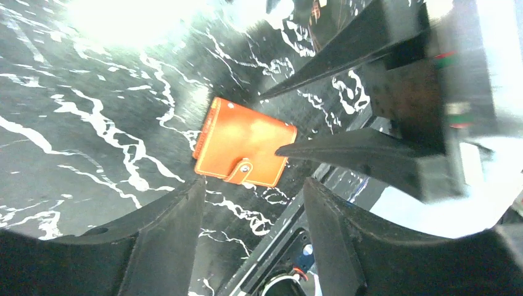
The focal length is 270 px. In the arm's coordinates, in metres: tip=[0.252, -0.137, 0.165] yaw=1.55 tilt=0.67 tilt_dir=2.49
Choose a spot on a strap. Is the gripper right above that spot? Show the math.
Strap: at (240, 172)
Where the gripper would land: (192, 121)
Offset right in the picture ≈ 0.045 m
Offset up in the picture ≈ -0.059 m
Picture right, in the arm's axes = (cos(yaw), sin(yaw)) = (cos(1.55), sin(1.55)) = (0.021, 1.000)
Picture up, in the arm's axes = (-sin(yaw), cos(yaw)) = (-1.000, 0.021)
Move = offset right × picture right + offset up × picture up = 0.045 × (0.021, 1.000) + (-0.059) × (-1.000, 0.021) = (0.060, 0.044) m
Goal = tip + move = (0.252, -0.137) + (0.060, 0.044) = (0.312, -0.093) m
Distance to move = √(0.060² + 0.044²) = 0.074 m
Lined up (within 0.02 m)? 0.074 ≥ 0.02, so no
